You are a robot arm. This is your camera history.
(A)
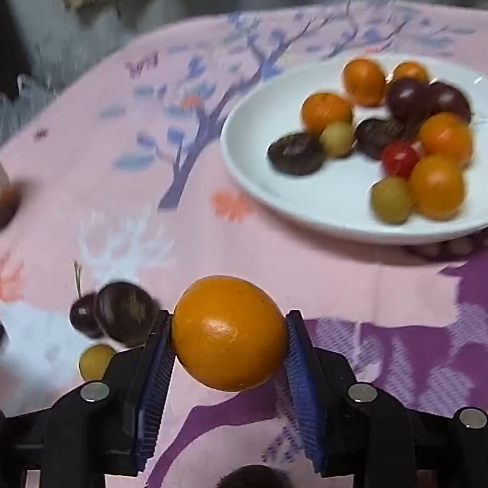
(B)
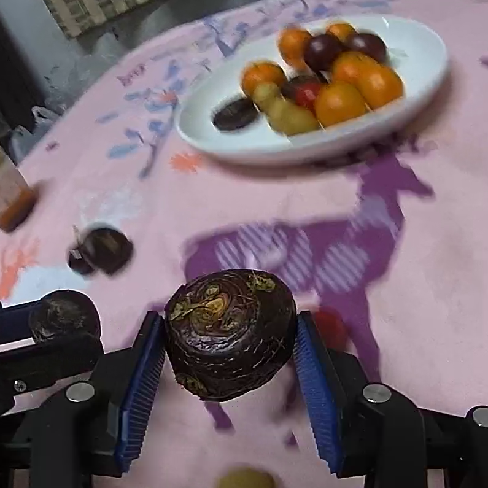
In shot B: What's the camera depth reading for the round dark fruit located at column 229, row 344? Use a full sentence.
Seen from the camera, the round dark fruit located at column 229, row 344 lies at a depth of 10.4 centimeters.

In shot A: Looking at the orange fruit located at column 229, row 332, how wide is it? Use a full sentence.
The orange fruit located at column 229, row 332 has a width of 3.5 centimeters.

